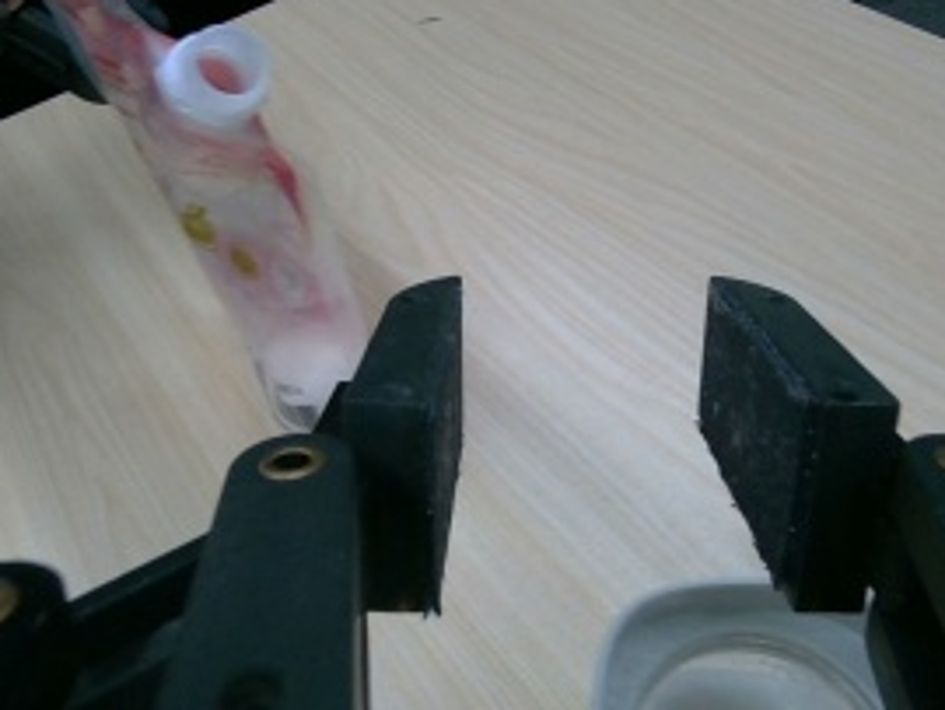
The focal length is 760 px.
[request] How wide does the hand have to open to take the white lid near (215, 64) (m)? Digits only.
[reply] 0.021
